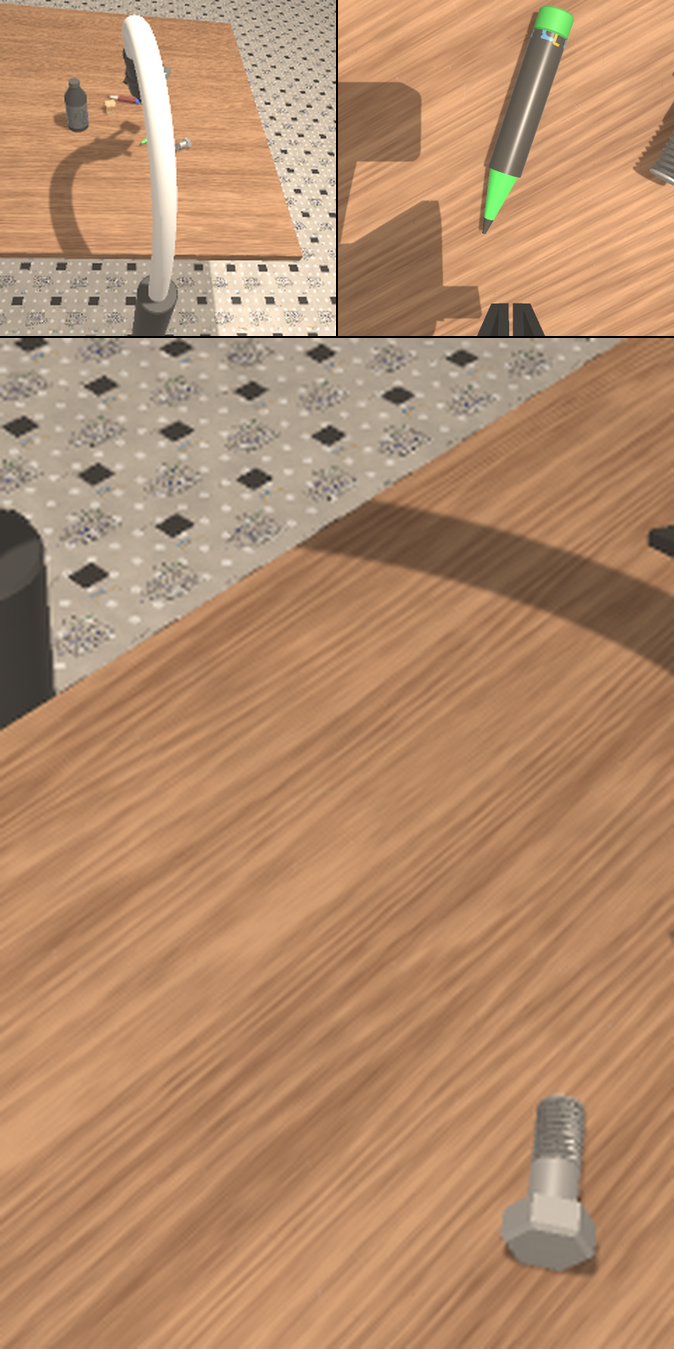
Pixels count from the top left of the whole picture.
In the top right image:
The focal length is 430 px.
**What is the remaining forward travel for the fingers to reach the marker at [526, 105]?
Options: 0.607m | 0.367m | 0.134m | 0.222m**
0.134m

